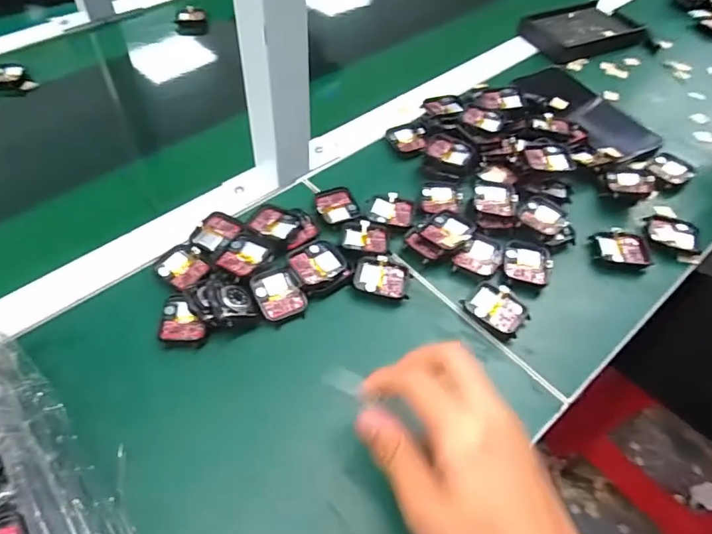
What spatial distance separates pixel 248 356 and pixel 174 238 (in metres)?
0.128

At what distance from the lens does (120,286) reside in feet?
1.218

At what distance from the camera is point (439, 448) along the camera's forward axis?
0.243 m

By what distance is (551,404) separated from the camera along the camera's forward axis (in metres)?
0.345

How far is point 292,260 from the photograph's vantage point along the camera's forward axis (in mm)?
381

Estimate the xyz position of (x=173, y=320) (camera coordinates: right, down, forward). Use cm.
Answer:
(-14.1, 4.1, 35.4)

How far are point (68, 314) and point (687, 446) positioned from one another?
1260 millimetres

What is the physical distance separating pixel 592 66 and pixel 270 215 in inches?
18.89

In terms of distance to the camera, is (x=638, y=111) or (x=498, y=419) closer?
(x=498, y=419)

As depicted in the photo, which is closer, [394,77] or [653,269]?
[653,269]

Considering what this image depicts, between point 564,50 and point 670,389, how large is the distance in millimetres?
458

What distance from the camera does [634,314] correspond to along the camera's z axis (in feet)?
1.316

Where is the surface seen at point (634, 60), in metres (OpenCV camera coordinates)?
(0.351, -0.263, 0.638)

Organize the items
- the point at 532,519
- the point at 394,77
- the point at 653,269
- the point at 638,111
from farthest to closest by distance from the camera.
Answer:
the point at 394,77
the point at 638,111
the point at 653,269
the point at 532,519

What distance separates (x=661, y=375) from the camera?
65.5 centimetres

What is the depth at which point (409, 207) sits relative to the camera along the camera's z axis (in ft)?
1.459

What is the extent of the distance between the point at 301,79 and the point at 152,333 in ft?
0.766

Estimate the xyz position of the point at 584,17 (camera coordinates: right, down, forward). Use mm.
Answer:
(303, -335, 667)

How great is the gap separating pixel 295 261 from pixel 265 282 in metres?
0.030

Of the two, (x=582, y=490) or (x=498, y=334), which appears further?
(x=582, y=490)

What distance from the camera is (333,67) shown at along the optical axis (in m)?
1.246

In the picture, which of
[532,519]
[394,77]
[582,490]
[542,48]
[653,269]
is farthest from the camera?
[394,77]

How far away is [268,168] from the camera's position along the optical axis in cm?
44.3
